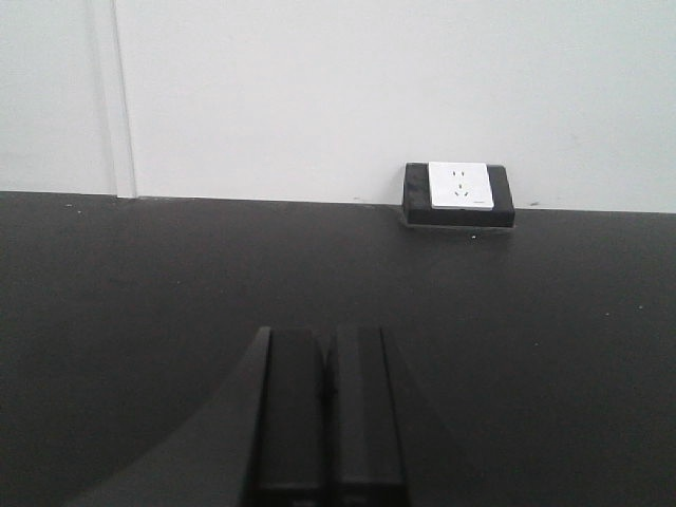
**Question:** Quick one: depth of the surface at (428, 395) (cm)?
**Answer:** ~39.6 cm.

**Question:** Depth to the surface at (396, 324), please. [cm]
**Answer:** ~48.9 cm.

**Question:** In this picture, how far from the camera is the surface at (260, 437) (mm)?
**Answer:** ~82 mm.

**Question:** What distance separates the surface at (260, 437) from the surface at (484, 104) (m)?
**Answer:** ~0.743 m.

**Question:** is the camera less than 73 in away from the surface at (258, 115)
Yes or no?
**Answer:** Yes.

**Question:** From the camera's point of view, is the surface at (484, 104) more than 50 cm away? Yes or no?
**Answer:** Yes.

